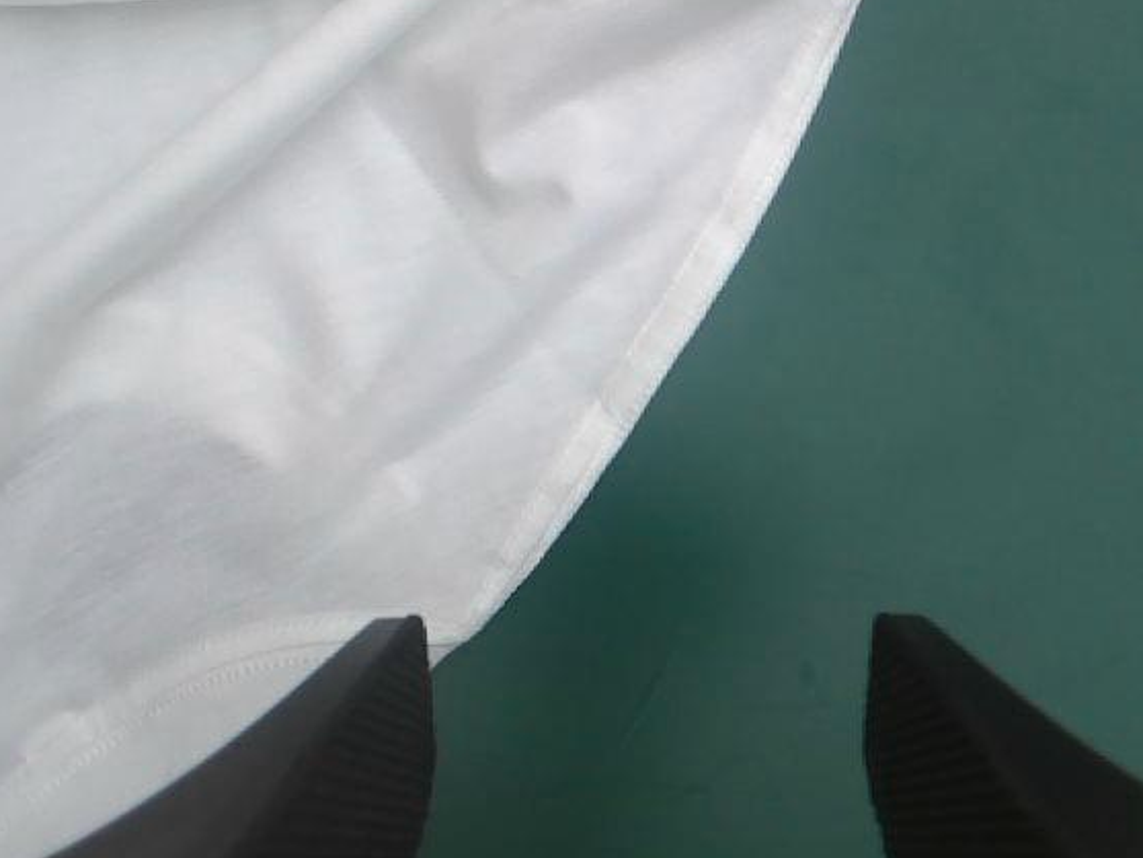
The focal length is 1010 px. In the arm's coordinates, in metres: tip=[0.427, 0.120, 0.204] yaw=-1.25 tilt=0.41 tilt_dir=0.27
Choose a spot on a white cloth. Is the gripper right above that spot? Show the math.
White cloth: at (353, 255)
Spot straight below the gripper: (622, 583)
Gap right in the picture: about -0.063 m
Gap up in the picture: about 0.074 m
Picture right, in the arm's axes = (cos(yaw), sin(yaw)) = (cos(-1.25), sin(-1.25)) = (0.315, -0.949)
Picture up, in the arm's axes = (-sin(yaw), cos(yaw)) = (0.949, 0.315)
Move = gap right * picture right + gap up * picture up = -0.063 * (0.315, -0.949) + 0.074 * (0.949, 0.315) = (0.050, 0.083) m
New position = tip + move = (0.427, 0.120) + (0.050, 0.083) = (0.477, 0.203) m
Length of the move = sqrt(0.050^2 + 0.083^2) = 0.097 m
Lined up (within 0.02 m)? 0.097 >= 0.02, so no
